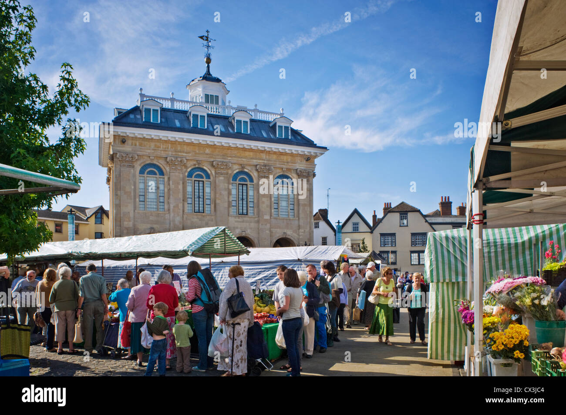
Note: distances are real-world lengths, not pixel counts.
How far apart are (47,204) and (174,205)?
85.3 ft

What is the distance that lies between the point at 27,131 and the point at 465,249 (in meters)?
9.03

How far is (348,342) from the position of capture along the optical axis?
40.8 ft

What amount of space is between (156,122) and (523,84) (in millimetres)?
34277

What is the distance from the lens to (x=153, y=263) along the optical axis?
2452 cm

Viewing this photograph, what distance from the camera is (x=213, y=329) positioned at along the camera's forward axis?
9781 millimetres

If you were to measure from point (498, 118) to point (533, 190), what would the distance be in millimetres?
2415

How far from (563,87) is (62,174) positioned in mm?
8517

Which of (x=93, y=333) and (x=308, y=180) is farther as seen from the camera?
(x=308, y=180)

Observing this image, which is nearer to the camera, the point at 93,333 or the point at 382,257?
the point at 93,333

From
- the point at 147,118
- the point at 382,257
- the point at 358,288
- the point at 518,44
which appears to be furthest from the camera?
the point at 382,257

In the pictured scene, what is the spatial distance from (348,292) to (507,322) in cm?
1172

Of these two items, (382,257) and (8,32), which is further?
(382,257)

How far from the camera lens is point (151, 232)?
34.4 m

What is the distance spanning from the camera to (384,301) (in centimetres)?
1130

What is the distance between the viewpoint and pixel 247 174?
38.0 m

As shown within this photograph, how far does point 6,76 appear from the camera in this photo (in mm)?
9125

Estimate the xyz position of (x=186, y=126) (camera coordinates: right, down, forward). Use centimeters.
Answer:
(-748, -630, 3669)

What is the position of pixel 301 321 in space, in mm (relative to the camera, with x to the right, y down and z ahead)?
(319, 1917, 7961)

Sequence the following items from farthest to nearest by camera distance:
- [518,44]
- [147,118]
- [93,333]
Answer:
1. [147,118]
2. [93,333]
3. [518,44]

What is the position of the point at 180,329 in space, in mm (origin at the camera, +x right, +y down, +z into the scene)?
(-1861, 2208, 8578)

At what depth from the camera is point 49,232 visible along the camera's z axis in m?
10.0

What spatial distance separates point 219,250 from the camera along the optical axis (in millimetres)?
13047
